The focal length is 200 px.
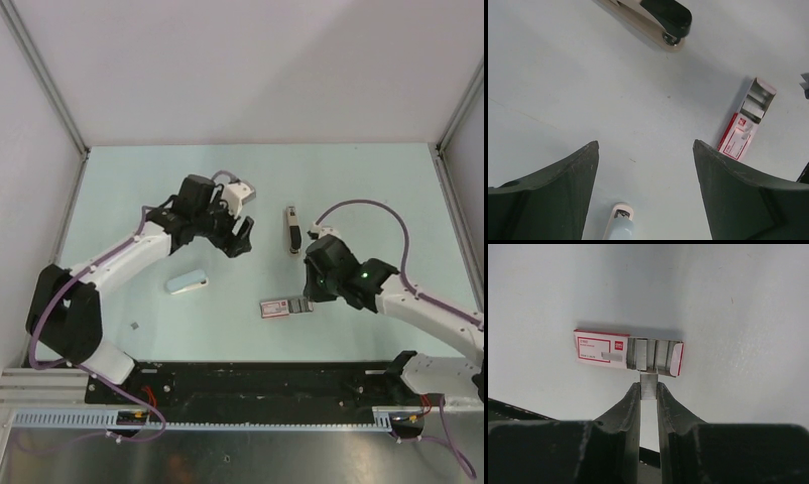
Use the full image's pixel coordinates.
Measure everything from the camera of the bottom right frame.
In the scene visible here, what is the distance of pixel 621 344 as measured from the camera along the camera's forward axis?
0.219 m

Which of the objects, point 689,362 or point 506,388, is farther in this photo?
point 506,388

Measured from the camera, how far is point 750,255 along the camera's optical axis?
0.582 ft

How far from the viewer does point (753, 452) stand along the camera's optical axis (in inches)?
1.23

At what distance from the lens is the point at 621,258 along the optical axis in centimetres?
20.2

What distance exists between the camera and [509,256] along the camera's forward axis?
22.8 centimetres

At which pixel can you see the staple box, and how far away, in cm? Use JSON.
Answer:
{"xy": [600, 351], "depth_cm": 22.7}

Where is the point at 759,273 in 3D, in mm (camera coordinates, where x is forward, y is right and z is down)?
(180, 101, -86)

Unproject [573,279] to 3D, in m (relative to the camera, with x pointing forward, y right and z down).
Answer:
(0.220, -0.087, -0.097)

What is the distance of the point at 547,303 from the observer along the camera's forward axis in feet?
0.772

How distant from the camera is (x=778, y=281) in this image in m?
0.179

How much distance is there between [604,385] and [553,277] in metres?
0.141

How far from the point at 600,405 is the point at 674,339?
0.436ft

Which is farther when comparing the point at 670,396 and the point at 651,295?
the point at 651,295

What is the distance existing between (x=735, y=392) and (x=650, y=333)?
11.6 centimetres

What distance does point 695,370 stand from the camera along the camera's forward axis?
0.221 meters

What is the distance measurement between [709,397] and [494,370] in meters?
0.305

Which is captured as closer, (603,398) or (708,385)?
(708,385)
